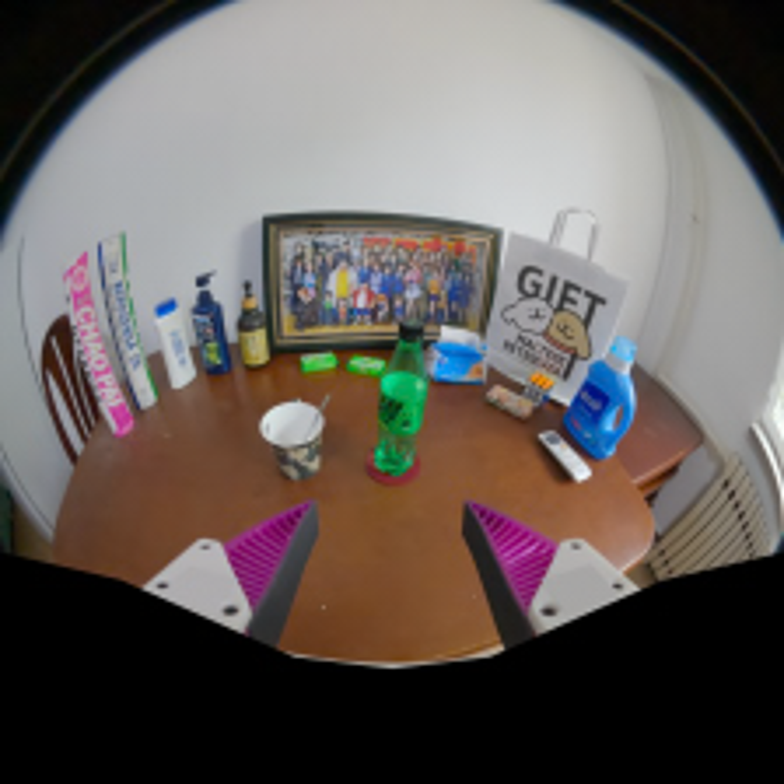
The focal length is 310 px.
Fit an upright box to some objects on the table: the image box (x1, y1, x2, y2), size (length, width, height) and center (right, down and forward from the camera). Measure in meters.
1. paper cup: [259, 402, 326, 480]; [0.097, 0.094, 0.093]; [-0.150, 0.081, 0.455] m

